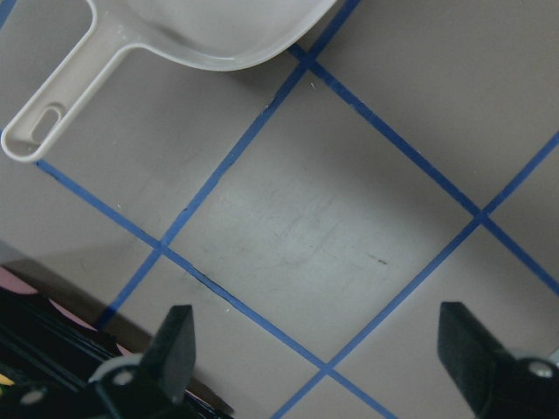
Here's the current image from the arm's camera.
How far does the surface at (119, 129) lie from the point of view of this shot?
393 mm

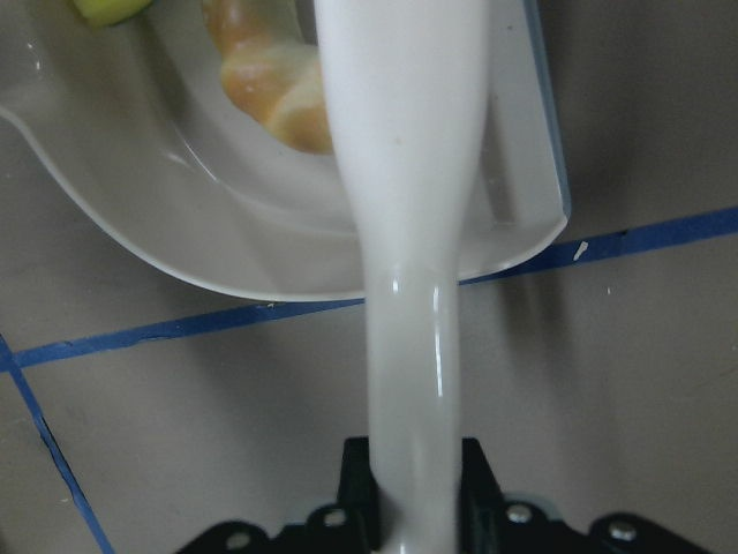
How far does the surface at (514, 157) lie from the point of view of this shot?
199 mm

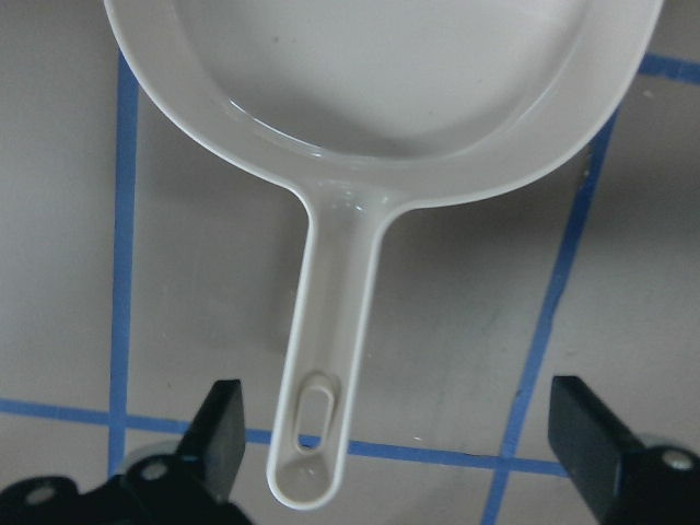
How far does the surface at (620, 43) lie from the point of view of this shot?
216 mm

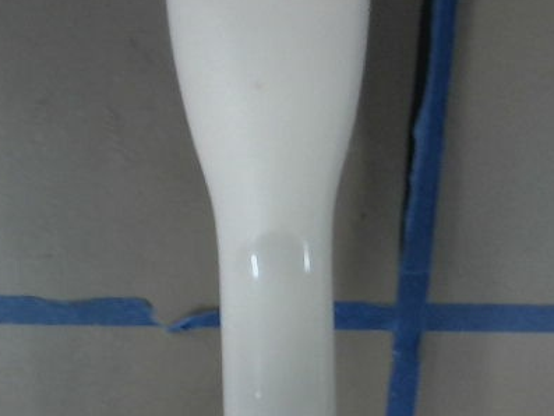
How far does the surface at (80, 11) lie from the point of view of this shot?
183 mm

